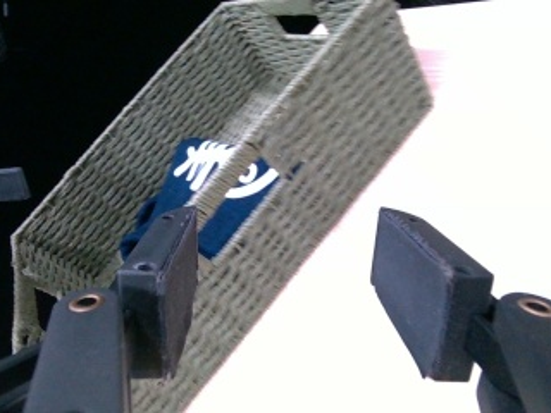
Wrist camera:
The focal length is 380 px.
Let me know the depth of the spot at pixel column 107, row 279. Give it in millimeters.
The spot at pixel column 107, row 279 sits about 463 mm away.
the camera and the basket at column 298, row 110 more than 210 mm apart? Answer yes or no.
Yes.
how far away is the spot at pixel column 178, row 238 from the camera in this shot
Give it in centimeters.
It's about 8.2 cm away.
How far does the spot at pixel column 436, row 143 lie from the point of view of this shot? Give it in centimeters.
Roughly 31.9 cm.
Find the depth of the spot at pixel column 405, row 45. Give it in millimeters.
It's 300 mm away.
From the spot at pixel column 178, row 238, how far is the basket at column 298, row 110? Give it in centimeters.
Estimated: 20.1 cm.
